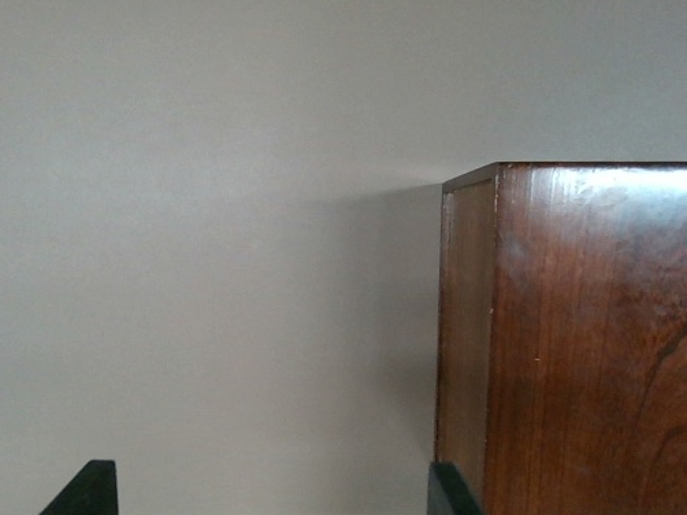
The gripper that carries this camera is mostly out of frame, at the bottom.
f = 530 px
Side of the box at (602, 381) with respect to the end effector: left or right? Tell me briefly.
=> Right, that's it.
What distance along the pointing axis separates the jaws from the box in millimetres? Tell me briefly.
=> Still 246 millimeters.
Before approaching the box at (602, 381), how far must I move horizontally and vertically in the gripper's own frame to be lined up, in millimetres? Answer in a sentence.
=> Move 242 millimeters right and 31 millimeters down.
